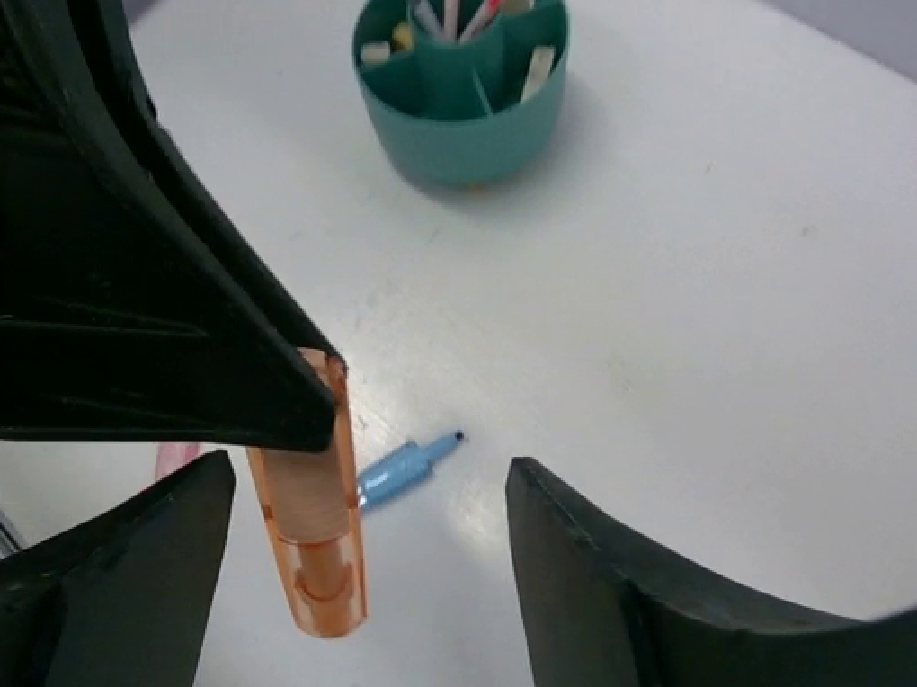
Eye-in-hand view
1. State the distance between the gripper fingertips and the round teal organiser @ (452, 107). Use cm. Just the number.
41.9
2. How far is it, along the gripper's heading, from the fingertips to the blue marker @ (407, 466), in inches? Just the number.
7.3
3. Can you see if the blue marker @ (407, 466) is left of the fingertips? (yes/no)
no
